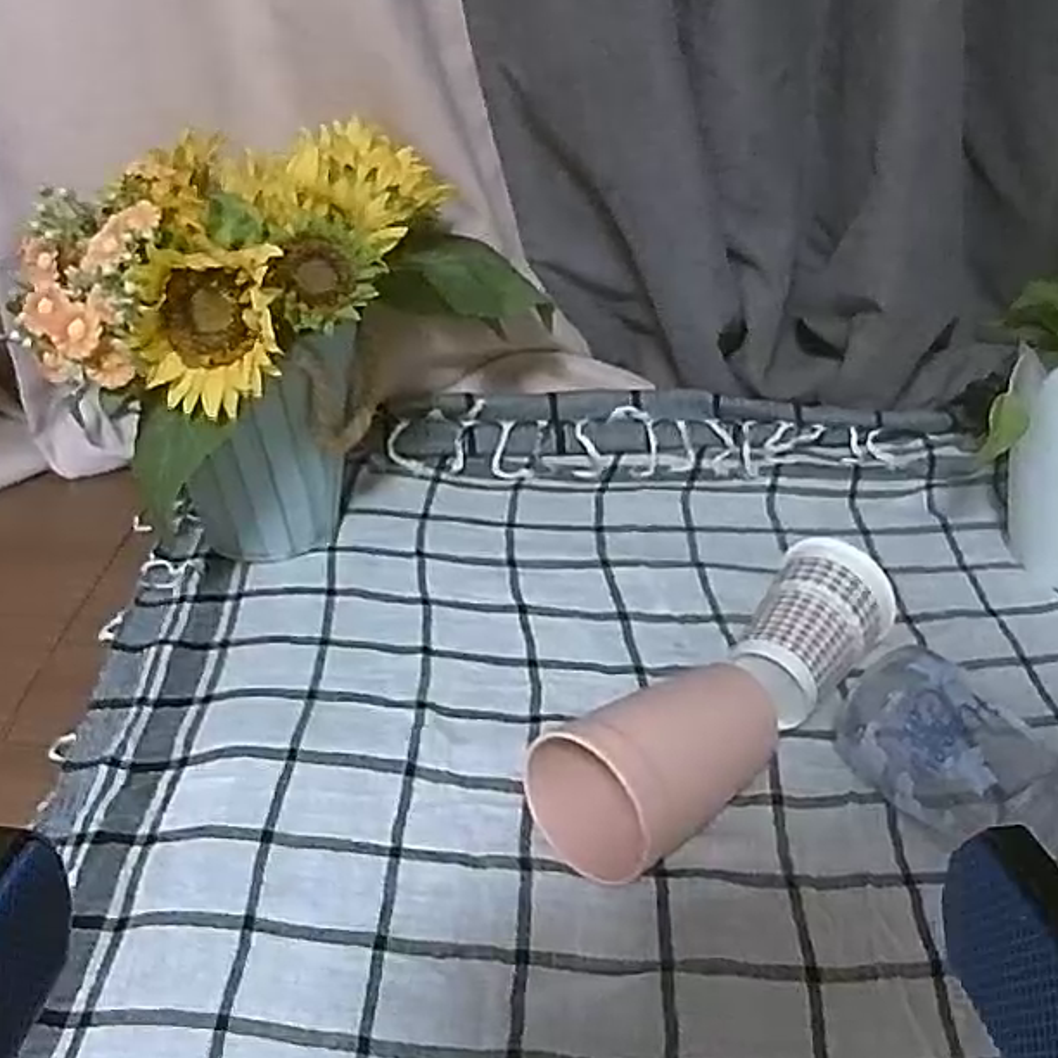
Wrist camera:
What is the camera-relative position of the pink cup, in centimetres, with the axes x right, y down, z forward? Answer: 5.4, 9.8, 42.3
